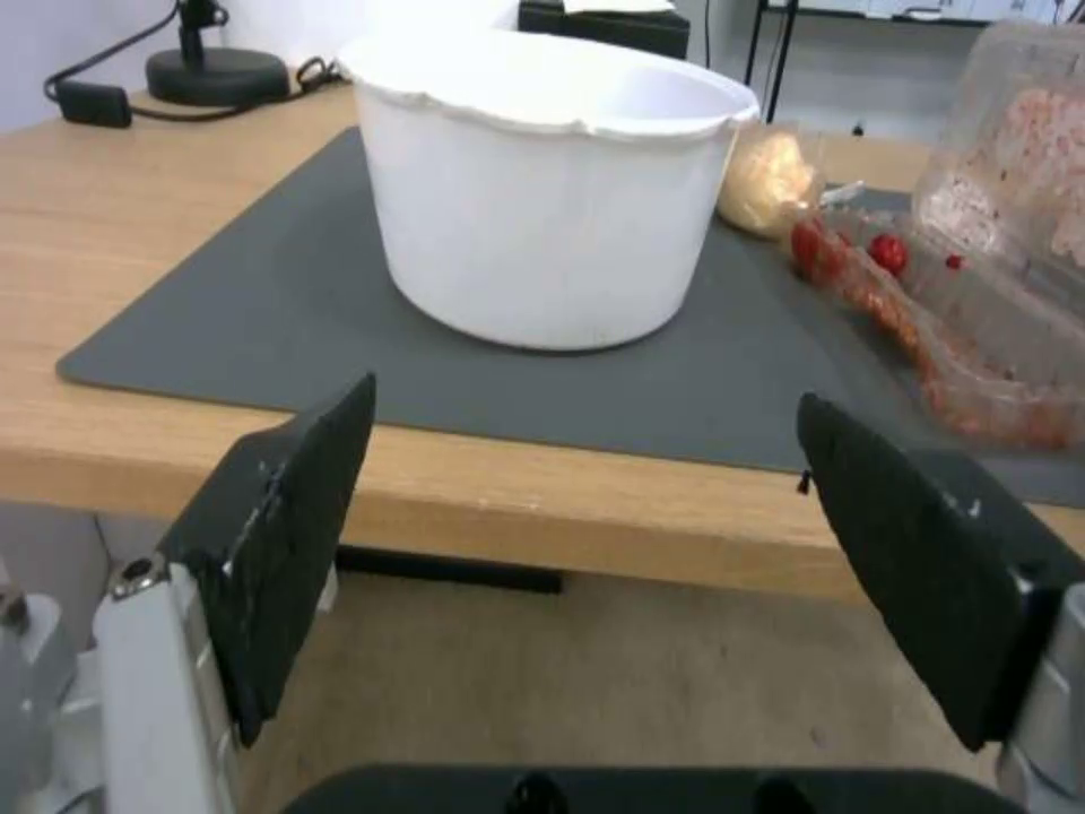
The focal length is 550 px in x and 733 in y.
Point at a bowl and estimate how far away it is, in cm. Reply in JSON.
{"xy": [543, 215], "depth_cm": 24.3}
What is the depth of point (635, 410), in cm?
26.2
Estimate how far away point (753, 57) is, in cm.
250.4
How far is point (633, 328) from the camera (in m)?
0.296
